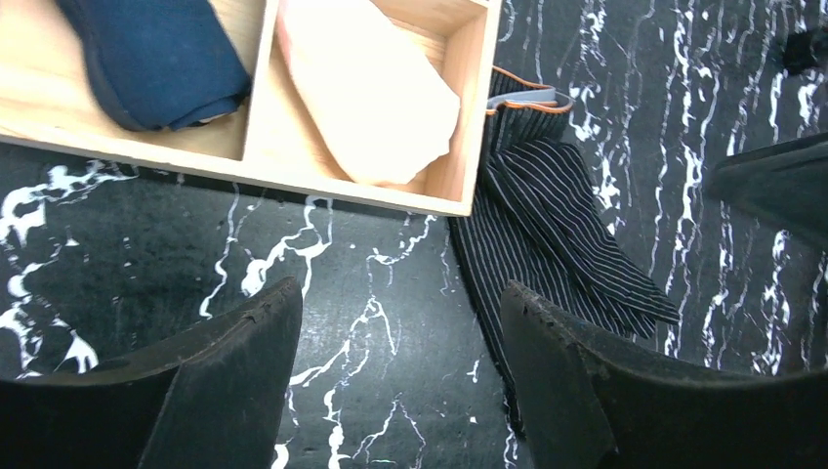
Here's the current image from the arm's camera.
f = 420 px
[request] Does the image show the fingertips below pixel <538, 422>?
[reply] No.
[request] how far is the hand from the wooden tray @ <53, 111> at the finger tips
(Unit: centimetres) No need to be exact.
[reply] ~18 centimeters.
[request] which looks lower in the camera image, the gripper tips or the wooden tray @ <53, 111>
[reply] The gripper tips.
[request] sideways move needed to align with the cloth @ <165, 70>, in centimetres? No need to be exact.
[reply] Left: 10 centimeters.
